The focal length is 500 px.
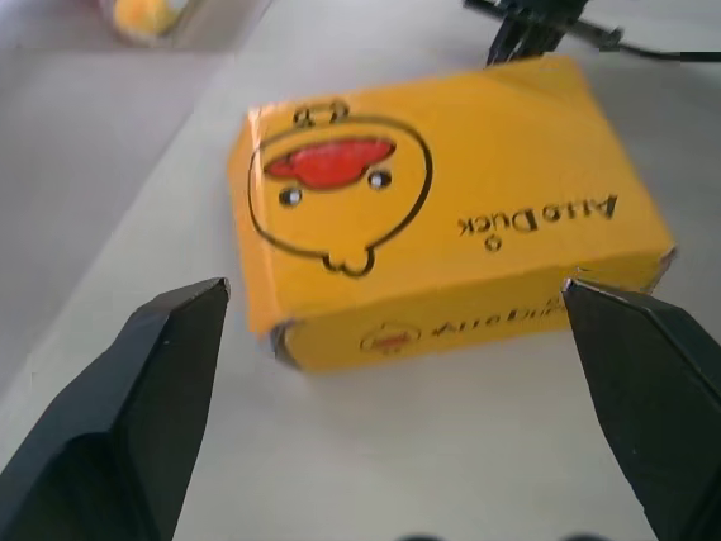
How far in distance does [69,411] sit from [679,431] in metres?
0.081

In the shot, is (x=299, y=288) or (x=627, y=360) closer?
(x=627, y=360)

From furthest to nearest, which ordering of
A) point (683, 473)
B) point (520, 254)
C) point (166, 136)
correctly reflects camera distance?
point (166, 136), point (520, 254), point (683, 473)

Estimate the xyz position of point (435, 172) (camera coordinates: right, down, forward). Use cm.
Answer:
(3.5, -4.6, 23.3)

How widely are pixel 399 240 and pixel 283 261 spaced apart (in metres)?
0.052

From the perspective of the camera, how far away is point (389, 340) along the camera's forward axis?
23.7 cm

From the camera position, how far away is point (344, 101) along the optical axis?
26.0 centimetres

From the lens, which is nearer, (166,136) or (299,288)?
(299,288)

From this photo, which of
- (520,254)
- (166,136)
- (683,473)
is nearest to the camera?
(683,473)

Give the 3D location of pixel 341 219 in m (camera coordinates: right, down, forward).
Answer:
(-0.009, -0.023, 0.226)

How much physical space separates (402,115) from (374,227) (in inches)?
2.63

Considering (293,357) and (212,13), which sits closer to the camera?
(293,357)

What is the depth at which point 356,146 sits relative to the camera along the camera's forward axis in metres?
0.244

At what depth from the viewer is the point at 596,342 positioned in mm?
92

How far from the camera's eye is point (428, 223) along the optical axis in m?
0.220

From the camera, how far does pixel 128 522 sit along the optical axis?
0.066 meters

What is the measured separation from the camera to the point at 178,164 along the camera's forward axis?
335 mm

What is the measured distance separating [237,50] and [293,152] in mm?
181

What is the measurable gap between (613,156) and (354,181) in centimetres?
12.1

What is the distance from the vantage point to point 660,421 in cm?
7.3

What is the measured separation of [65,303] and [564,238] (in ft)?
0.910

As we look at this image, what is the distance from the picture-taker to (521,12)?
27.9 centimetres

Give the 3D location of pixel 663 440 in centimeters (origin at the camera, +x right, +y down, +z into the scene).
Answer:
(4.4, 2.5, 7.2)
